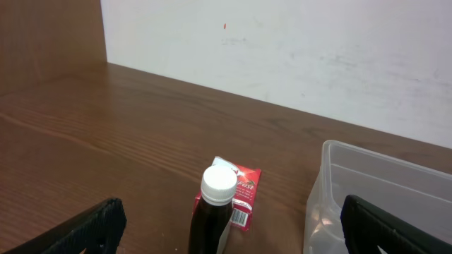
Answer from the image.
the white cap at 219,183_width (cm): 2.8
